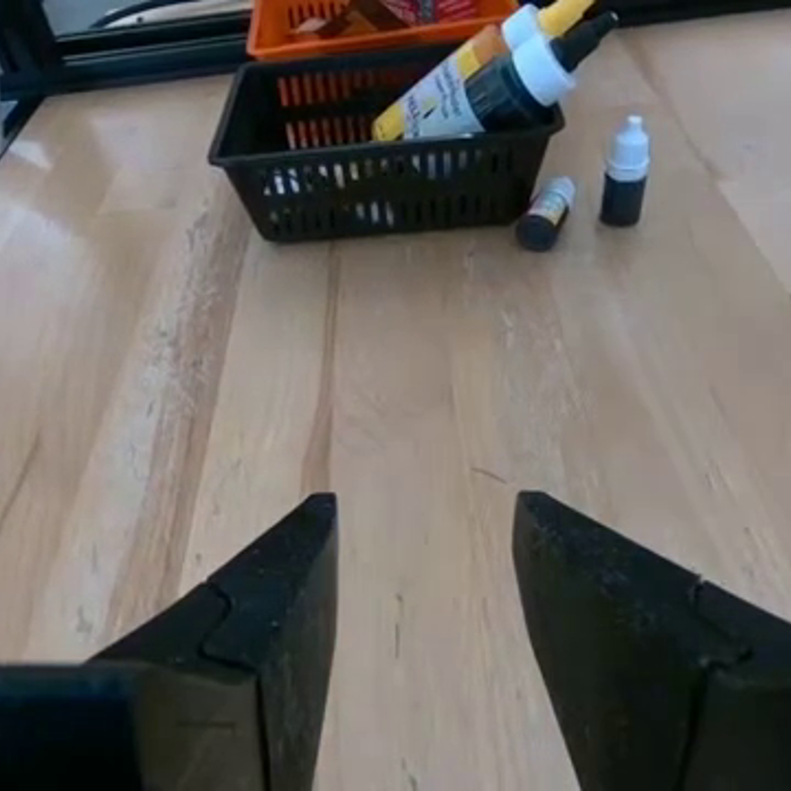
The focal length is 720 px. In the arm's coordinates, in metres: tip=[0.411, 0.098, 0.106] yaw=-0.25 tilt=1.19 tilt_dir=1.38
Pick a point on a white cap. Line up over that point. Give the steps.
White cap: at (627, 163)
Where the gripper would land: (456, 781)
Error right in the picture ≈ 0.099 m
Error up in the picture ≈ 0.230 m
Picture right, in the arm's axes = (cos(yaw), sin(yaw)) = (cos(-0.25), sin(-0.25)) = (0.969, -0.247)
Picture up, in the arm's axes = (-sin(yaw), cos(yaw)) = (0.247, 0.969)
Move = error right · picture right + error up · picture up = 0.099 · (0.969, -0.247) + 0.230 · (0.247, 0.969) = (0.153, 0.198) m
New position = tip + move = (0.411, 0.098) + (0.153, 0.198) = (0.564, 0.296) m
Length of the move = √(0.153² + 0.198²) = 0.250 m
Lined up to begin with (within 0.02 m)? 0.250 ≥ 0.02, so no
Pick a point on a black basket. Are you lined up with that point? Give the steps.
Black basket: at (330, 185)
Where the gripper would land: (456, 781)
Error right in the picture ≈ -0.032 m
Error up in the picture ≈ 0.241 m
Picture right, in the arm's axes = (cos(yaw), sin(yaw)) = (cos(-0.25), sin(-0.25)) = (0.969, -0.247)
Picture up, in the arm's axes = (-sin(yaw), cos(yaw)) = (0.247, 0.969)
Move = error right · picture right + error up · picture up = -0.032 · (0.969, -0.247) + 0.241 · (0.247, 0.969) = (0.029, 0.241) m
New position = tip + move = (0.411, 0.098) + (0.029, 0.241) = (0.440, 0.339) m
Length of the move = √(0.029² + 0.241²) = 0.243 m
Lined up (within 0.02 m)? 0.243 ≥ 0.02, so no
